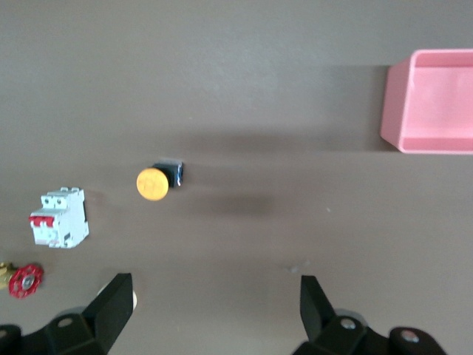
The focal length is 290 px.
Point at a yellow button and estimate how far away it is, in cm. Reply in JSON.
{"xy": [151, 181], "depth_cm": 33.9}
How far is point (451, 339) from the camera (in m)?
0.47
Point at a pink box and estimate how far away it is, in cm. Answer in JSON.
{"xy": [427, 112], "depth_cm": 37.7}
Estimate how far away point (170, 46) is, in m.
0.37
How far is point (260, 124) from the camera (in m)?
0.39
